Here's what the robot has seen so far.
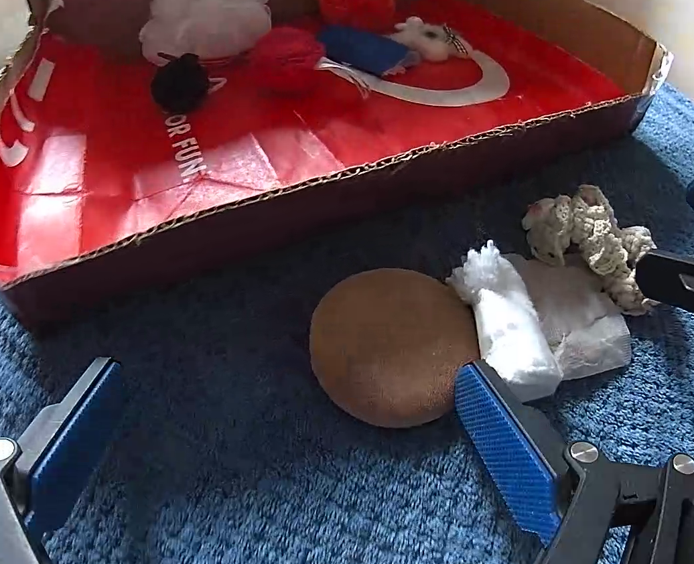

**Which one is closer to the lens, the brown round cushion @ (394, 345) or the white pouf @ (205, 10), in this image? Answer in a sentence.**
Between the brown round cushion @ (394, 345) and the white pouf @ (205, 10), the one closer to the camera is the brown round cushion.

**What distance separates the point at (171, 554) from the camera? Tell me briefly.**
The depth at the point at (171, 554) is 8.8 cm.

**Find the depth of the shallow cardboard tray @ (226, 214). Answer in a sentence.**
Along the camera's viewing axis, the shallow cardboard tray @ (226, 214) is 11.1 cm out.

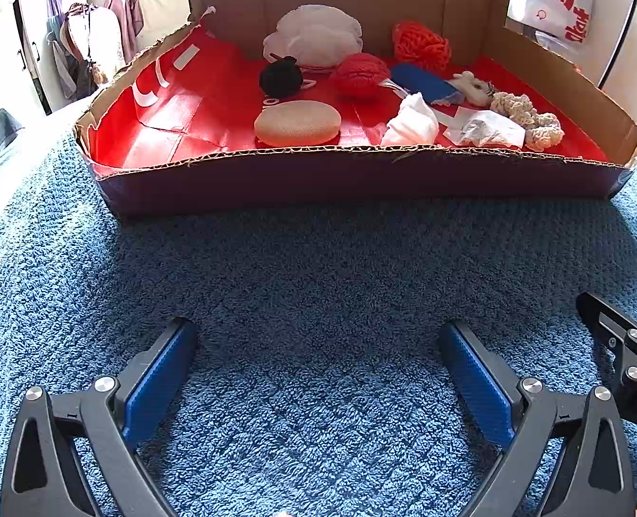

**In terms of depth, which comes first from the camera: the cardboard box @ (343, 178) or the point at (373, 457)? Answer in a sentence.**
Of the cardboard box @ (343, 178) and the point at (373, 457), the shallower in depth is the point at (373, 457).

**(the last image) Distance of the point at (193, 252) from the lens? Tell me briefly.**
The point at (193, 252) is at a depth of 12.4 cm.

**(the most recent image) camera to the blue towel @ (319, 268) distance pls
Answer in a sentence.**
From where the picture was taken, the blue towel @ (319, 268) is about 12.0 cm away.

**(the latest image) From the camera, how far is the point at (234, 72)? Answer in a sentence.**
Along the camera's viewing axis, the point at (234, 72) is 23.1 cm out.

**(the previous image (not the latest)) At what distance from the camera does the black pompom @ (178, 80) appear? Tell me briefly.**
The depth at the black pompom @ (178, 80) is 19.9 cm.

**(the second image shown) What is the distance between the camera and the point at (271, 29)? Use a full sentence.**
The camera's distance to the point at (271, 29) comes out to 24.8 cm.

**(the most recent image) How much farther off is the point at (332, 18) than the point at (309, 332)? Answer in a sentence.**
Measured from the camera, the point at (332, 18) sits behind the point at (309, 332) by 9.9 cm.

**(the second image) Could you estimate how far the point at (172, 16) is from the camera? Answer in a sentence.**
Judging by eye, the point at (172, 16) is 116.2 cm from the camera.

